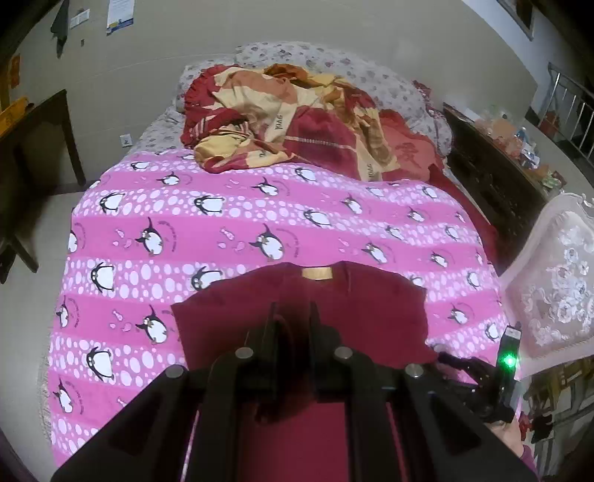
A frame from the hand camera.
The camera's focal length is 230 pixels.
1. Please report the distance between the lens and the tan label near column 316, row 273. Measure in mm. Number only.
348
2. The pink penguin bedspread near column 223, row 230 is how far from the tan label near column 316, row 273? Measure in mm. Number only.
158
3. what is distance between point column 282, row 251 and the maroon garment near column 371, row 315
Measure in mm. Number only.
177
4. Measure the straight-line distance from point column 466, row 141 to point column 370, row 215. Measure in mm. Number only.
1039
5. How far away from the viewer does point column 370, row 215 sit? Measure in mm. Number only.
491
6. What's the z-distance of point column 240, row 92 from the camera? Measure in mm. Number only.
536
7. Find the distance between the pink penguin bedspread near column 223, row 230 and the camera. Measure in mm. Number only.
341
